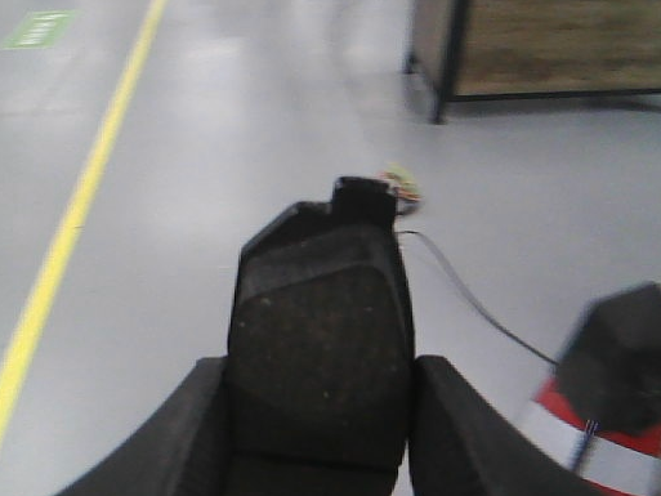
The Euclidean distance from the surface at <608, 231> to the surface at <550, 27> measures 0.91 m.
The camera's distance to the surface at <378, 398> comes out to 0.12 m.
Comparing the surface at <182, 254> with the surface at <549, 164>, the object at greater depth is the surface at <549, 164>.
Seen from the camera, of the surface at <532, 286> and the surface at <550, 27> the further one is the surface at <550, 27>.
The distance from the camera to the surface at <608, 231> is 2.02 m.
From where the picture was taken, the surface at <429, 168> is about 2.34 m away.
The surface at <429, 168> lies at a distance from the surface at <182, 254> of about 0.98 m.
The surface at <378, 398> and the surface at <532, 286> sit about 1.75 m from each other.
